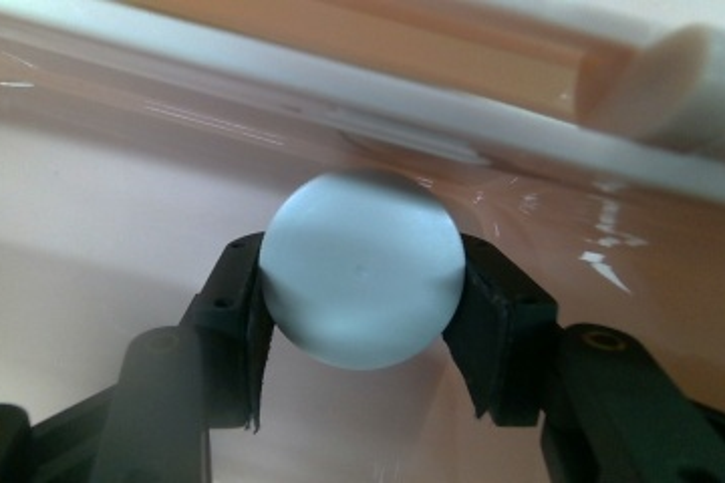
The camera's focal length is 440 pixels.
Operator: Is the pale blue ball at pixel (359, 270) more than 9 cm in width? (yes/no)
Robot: No
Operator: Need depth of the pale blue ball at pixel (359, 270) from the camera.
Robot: 84 mm
